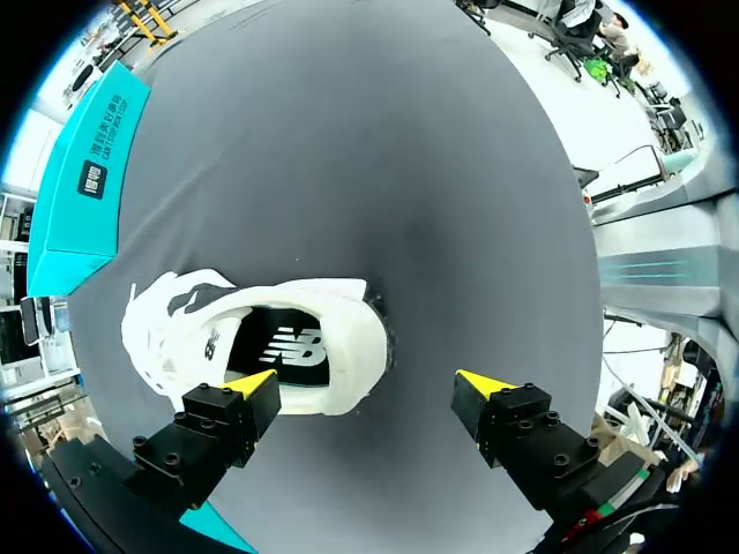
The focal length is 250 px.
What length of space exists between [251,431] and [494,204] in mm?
264

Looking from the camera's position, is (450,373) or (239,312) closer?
(239,312)

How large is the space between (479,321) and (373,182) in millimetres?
166

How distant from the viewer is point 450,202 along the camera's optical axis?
21.7cm

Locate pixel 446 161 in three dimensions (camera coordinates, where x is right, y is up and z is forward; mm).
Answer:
(80, 124, 217)

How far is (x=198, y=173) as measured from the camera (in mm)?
213

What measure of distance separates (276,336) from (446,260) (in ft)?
0.527

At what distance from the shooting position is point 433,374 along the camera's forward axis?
215 millimetres

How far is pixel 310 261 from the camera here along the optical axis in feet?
0.702

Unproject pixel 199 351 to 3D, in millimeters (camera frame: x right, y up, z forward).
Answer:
(-106, -43, 123)

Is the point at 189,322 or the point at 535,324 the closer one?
the point at 189,322

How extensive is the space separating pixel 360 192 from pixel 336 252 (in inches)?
2.39

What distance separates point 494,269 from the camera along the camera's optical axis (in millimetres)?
217

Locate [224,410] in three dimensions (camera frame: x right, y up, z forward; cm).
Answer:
(-4.2, -3.8, 5.6)

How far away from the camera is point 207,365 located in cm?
12.1

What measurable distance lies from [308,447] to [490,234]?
0.289 meters

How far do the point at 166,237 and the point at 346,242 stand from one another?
219 mm

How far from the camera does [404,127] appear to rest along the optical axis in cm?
21.7

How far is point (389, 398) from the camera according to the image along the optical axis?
21.5cm

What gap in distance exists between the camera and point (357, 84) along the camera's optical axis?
216mm

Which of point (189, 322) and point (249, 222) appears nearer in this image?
point (189, 322)
